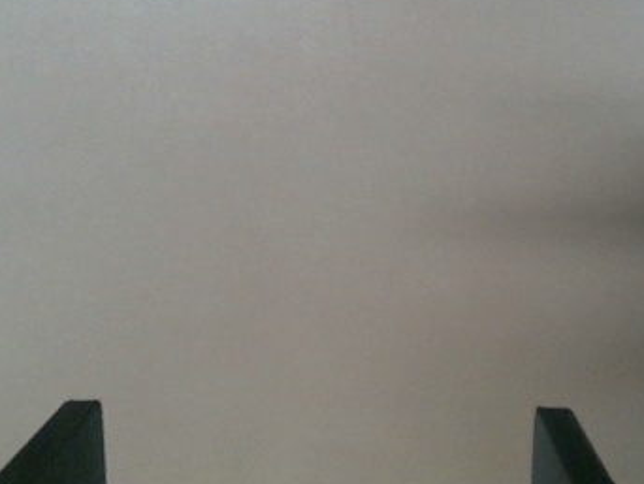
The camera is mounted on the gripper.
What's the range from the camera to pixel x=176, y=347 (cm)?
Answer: about 69.7 cm
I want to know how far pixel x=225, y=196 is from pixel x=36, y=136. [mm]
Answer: about 173 mm
